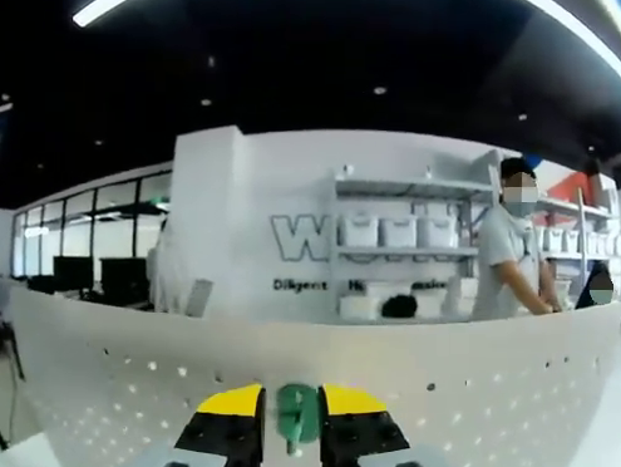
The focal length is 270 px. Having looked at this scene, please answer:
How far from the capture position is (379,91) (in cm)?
213.1

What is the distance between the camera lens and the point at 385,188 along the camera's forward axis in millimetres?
2318

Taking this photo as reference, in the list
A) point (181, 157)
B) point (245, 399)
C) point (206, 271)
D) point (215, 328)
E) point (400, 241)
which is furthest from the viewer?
point (181, 157)

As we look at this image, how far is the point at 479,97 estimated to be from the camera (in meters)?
1.945

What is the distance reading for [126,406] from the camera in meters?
0.141

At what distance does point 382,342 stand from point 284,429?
8.1 cm

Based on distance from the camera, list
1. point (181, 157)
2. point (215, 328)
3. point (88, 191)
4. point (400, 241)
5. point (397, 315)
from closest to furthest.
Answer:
point (215, 328) → point (400, 241) → point (397, 315) → point (181, 157) → point (88, 191)

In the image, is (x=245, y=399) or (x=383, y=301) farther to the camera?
(x=383, y=301)

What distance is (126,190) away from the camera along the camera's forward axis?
3.391 m

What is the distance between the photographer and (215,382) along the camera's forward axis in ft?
0.450

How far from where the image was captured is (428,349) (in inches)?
5.09

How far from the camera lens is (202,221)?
8.272 feet

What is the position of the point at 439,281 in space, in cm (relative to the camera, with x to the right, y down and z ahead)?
(134.7, 46.7, 249.8)

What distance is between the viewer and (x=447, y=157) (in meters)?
2.603

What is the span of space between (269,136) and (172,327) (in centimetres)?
294.0

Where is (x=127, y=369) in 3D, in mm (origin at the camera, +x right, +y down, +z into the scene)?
(-135, 98, 143)

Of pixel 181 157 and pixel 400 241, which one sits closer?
pixel 400 241

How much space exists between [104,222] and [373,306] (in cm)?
413.2

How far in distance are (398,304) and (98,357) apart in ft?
7.625

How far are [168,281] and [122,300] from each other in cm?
62.8

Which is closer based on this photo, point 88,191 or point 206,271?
point 206,271

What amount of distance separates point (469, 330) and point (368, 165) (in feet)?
8.891

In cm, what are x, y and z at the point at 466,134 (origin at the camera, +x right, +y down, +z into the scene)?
(181.4, -118.7, 257.1)
